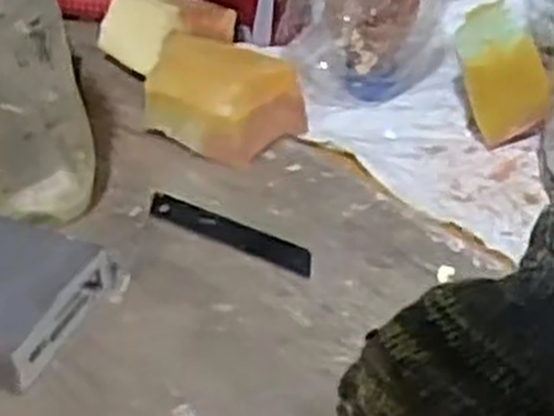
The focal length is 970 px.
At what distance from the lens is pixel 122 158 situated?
54.3cm

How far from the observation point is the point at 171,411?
0.42m

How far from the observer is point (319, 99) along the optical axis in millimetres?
582

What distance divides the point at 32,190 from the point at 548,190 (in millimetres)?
264

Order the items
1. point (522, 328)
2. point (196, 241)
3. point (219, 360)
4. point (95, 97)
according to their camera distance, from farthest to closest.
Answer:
point (95, 97) → point (196, 241) → point (219, 360) → point (522, 328)

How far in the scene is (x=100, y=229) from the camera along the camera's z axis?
501 millimetres

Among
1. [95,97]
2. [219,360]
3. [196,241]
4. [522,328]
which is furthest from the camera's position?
[95,97]

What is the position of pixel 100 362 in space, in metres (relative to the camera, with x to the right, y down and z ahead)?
(-0.076, 0.067, 0.444)

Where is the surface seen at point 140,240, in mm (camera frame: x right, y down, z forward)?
(-66, 15, 496)

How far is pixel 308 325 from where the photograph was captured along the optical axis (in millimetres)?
445

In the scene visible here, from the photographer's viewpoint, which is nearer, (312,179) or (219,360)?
(219,360)

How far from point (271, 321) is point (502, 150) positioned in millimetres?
184

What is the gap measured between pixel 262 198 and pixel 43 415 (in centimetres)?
15.4

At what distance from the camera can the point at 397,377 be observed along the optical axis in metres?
0.24

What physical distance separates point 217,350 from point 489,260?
13.9 centimetres

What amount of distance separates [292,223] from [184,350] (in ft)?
0.30

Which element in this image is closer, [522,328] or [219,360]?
[522,328]

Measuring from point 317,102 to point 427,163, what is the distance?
3.13 inches

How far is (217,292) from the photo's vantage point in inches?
18.35

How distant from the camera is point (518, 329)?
0.781ft

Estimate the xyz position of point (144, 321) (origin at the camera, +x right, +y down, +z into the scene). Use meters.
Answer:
(-0.059, 0.051, 0.459)

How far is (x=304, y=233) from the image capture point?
0.49 m
